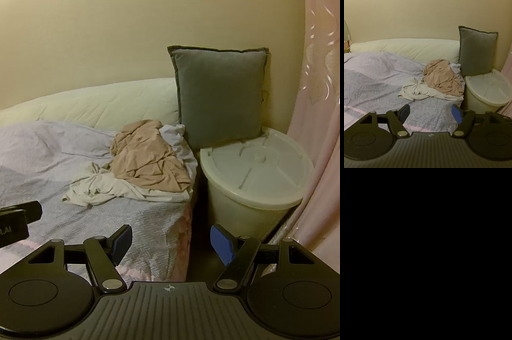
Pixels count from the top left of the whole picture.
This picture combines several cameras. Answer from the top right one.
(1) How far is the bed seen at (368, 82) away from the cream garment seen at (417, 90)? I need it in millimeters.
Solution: 415 mm.
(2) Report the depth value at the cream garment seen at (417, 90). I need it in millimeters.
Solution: 621 mm.
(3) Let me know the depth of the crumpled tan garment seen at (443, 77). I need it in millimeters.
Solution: 643 mm.
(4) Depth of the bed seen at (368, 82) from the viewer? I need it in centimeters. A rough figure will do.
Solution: 67 cm.
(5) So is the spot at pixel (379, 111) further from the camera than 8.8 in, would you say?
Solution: Yes.
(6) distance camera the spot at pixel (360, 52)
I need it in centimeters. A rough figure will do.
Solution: 78 cm.
